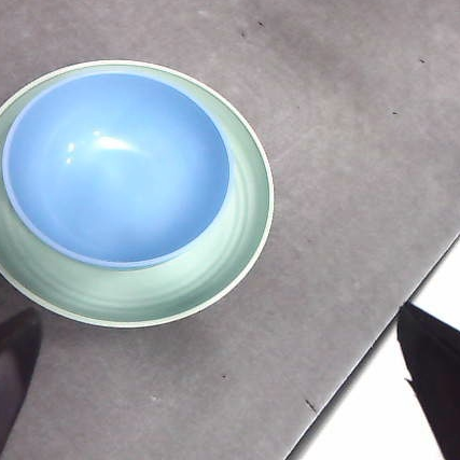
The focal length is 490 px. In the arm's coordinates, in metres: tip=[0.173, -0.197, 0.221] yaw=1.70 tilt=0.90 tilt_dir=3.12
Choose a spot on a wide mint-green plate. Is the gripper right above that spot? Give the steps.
Wide mint-green plate: at (171, 290)
Spot straight below the gripper: (162, 418)
Offset right in the image ≈ -0.001 m
Offset up in the image ≈ 0.069 m
Image right, in the arm's axes = (cos(yaw), sin(yaw)) = (cos(1.70), sin(1.70)) = (-0.129, 0.992)
Image up, in the arm's axes = (-sin(yaw), cos(yaw)) = (-0.992, -0.129)
Move = offset right * image right + offset up * image up = -0.001 * (-0.129, 0.992) + 0.069 * (-0.992, -0.129) = (-0.068, -0.010) m
New position = tip + move = (0.173, -0.197) + (-0.068, -0.010) = (0.105, -0.207) m
Length of the move = sqrt((-0.068)^2 + (-0.010)^2) = 0.069 m
Lined up (within 0.02 m)? 0.069 >= 0.02, so no
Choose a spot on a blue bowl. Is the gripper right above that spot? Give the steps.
Blue bowl: at (116, 163)
Spot straight below the gripper: (162, 418)
Offset right in the image ≈ -0.044 m
Offset up in the image ≈ 0.165 m
Image right, in the arm's axes = (cos(yaw), sin(yaw)) = (cos(1.70), sin(1.70)) = (-0.129, 0.992)
Image up, in the arm's axes = (-sin(yaw), cos(yaw)) = (-0.992, -0.129)
Move = offset right * image right + offset up * image up = -0.044 * (-0.129, 0.992) + 0.165 * (-0.992, -0.129) = (-0.158, -0.065) m
New position = tip + move = (0.173, -0.197) + (-0.158, -0.065) = (0.015, -0.262) m
Length of the move = sqrt((-0.158)^2 + (-0.065)^2) = 0.171 m
Lined up (within 0.02 m)? 0.171 >= 0.02, so no
